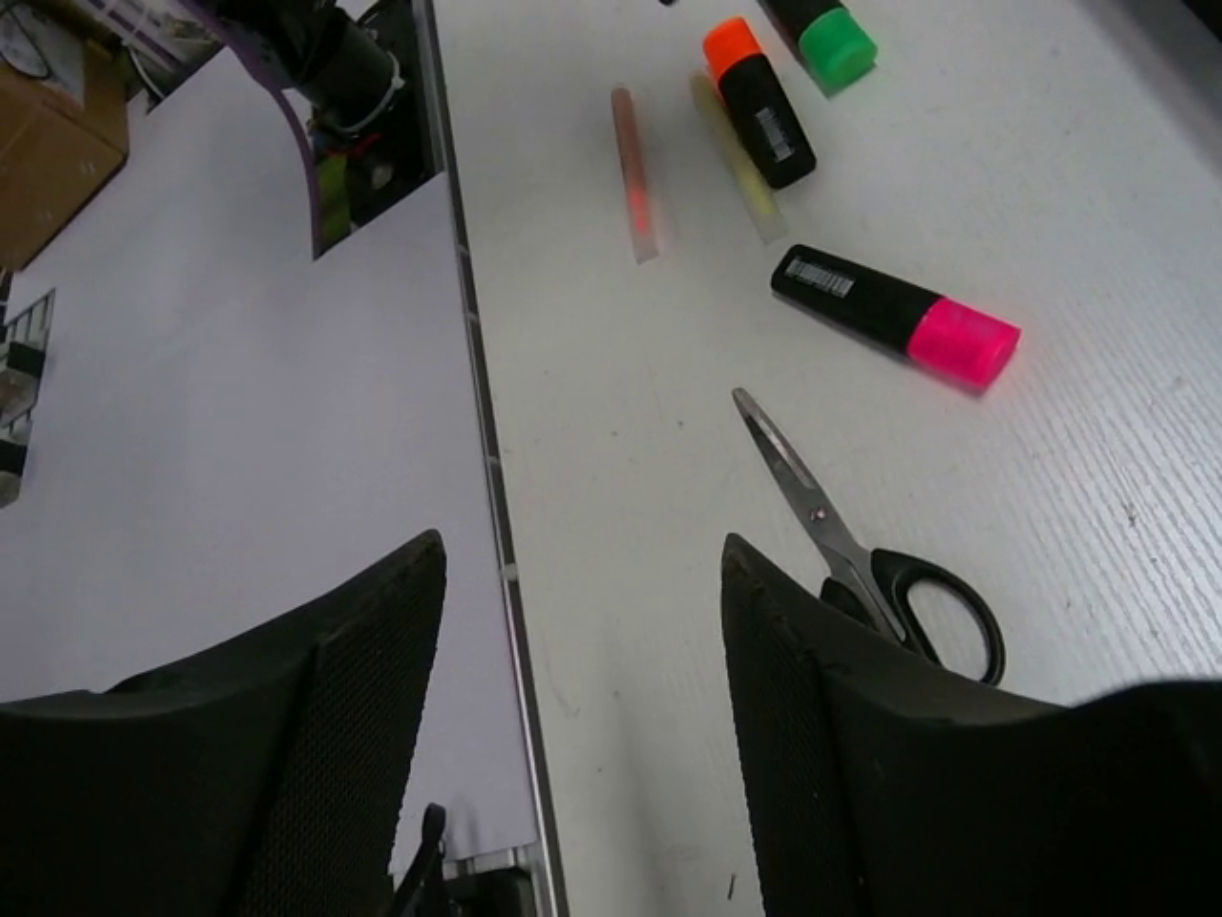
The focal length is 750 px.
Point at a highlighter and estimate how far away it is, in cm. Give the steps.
Location: (909, 319)
Opposite edges: (779, 264), (1005, 363)
Span in pixels = sqrt((1005 - 779)^2 + (363 - 264)^2) = 247 px
True span ≈ 10.4 cm
Distance from the camera = focal length * true span / span in pixels = 750 * 10.4 / 247 = 31.6 cm
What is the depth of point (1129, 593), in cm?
24.5
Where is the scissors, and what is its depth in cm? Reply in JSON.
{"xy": [867, 583], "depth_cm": 28.1}
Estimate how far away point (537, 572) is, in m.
0.364
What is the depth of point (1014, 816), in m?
0.048
